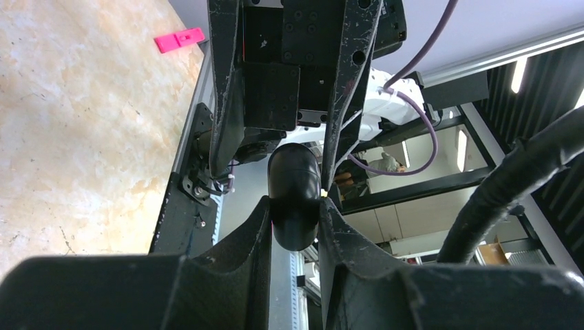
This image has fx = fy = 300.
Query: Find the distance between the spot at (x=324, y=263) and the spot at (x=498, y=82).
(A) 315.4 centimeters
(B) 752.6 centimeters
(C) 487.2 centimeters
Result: (C) 487.2 centimeters
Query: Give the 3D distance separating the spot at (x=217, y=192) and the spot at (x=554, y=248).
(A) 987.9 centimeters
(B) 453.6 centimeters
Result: (B) 453.6 centimeters
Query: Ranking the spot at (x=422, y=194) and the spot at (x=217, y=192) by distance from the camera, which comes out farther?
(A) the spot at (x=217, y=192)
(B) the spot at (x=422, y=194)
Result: (B) the spot at (x=422, y=194)
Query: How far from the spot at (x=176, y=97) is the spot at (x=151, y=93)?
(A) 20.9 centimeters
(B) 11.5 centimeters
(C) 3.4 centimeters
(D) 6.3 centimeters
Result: (D) 6.3 centimeters
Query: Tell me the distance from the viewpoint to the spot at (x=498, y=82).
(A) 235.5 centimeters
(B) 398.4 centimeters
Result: (B) 398.4 centimeters
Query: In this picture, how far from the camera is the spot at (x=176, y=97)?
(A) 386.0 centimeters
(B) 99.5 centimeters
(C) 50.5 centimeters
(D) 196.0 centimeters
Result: (C) 50.5 centimeters
